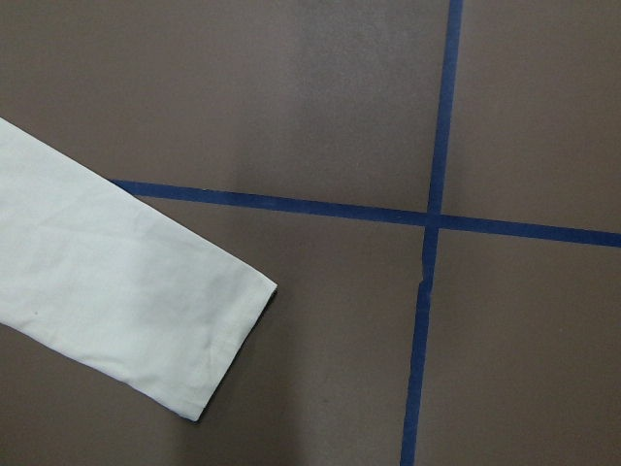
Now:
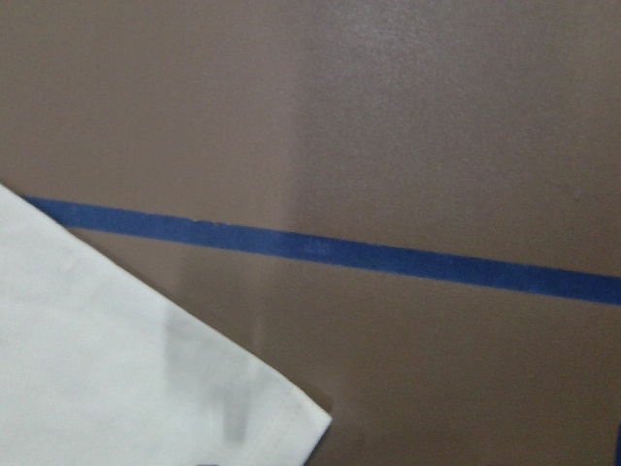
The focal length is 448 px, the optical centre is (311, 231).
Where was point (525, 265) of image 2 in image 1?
[373, 207]
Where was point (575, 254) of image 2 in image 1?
[397, 201]
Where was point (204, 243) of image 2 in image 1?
[209, 201]
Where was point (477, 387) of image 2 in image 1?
[351, 269]
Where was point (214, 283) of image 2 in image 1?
[215, 222]
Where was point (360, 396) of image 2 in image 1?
[292, 277]
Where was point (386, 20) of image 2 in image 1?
[302, 83]
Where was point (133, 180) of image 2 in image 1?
[169, 168]
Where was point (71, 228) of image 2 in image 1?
[134, 195]
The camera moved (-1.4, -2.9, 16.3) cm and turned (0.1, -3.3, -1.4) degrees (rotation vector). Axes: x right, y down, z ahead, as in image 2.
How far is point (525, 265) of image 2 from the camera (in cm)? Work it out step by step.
Same point in image 1: (373, 207)
Lens distortion: small
Corrected for the turn = (373, 207) rotated by (-0.1, 3.3, 1.4) degrees = (400, 209)
Shift in x = 400 - 525 = -125 px
Pixels from centre = 400 - 311 = 89 px
Depth = (focal length · move right - pixels from centre · move ahead) / shift = (448 · (-1.4) - 89 · 16.3) / (-125) = (-627.2 - 1450.7) / (-125) = -2077.9 / (-125) = 16.6 cm
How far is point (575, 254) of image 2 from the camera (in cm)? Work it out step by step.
Same point in image 1: (397, 201)
Lens distortion: small
Corrected for the turn = (397, 201) rotated by (-0.1, 3.3, 1.4) degrees = (425, 204)
Shift in x = 425 - 575 = -150 px
Pixels from centre = 425 - 311 = 114 px
Depth = (focal length · move right - pixels from centre · move ahead) / shift = (448 · (-1.4) - 114 · 16.3) / (-150) = (-627.2 - 1858.2) / (-150) = -2485.4 / (-150) = 16.6 cm
